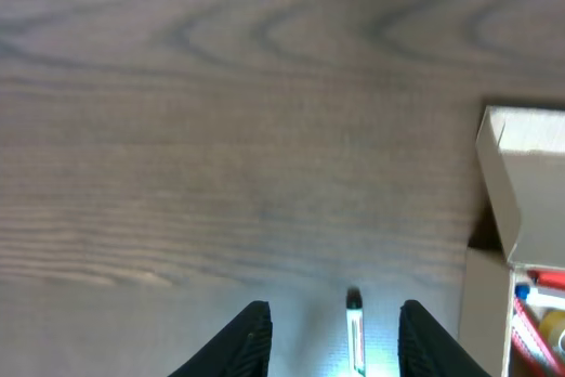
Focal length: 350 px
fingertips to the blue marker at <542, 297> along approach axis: 16 cm
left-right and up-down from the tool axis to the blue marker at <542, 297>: Right: 18 cm, down: 14 cm
